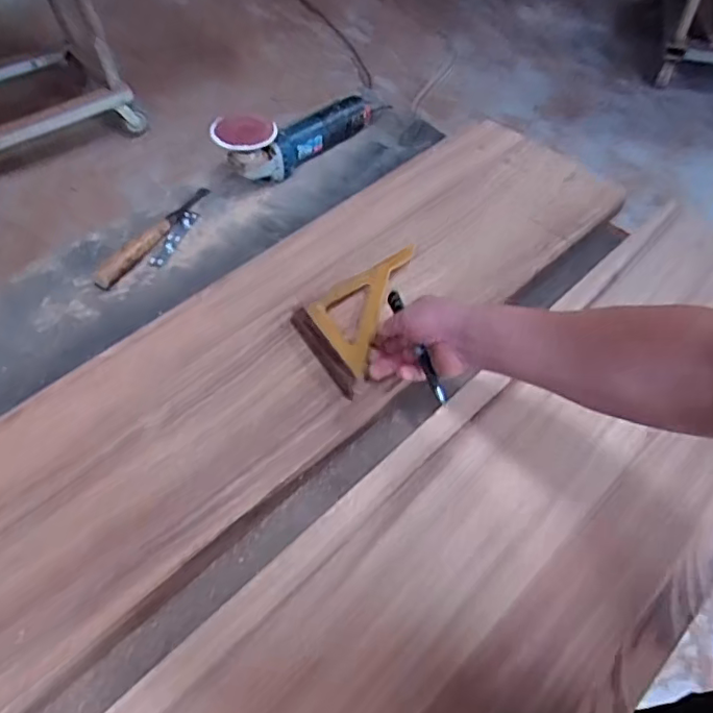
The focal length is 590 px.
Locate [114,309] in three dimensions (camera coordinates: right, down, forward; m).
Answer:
(-0.328, -0.064, 0.798)

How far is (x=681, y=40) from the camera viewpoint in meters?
2.21

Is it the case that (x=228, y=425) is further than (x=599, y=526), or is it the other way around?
(x=228, y=425)

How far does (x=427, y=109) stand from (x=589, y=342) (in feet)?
6.62

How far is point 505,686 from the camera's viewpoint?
48.5cm

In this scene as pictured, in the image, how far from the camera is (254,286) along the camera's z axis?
0.74 metres

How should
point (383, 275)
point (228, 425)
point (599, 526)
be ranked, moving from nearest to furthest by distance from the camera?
point (599, 526)
point (228, 425)
point (383, 275)

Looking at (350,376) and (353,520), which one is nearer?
(353,520)

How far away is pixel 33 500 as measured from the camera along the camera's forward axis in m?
0.58

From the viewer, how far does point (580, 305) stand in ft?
2.39

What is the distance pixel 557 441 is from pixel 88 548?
475 millimetres

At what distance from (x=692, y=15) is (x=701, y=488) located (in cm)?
225.7

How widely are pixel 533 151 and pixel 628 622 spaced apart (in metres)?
0.67

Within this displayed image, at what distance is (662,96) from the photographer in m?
2.33

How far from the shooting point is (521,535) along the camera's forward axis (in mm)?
555

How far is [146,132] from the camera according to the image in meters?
2.25

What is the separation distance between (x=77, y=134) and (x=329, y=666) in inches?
87.89

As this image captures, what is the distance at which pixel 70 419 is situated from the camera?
0.64 m

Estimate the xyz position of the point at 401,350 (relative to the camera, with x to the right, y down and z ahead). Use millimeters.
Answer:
(51, -6, 667)

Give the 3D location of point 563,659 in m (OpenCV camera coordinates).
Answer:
(0.174, 0.254, 0.494)

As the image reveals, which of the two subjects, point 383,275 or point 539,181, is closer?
point 383,275

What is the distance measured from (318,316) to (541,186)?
0.41 m

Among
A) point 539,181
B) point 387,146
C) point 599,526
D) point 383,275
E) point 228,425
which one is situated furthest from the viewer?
point 387,146
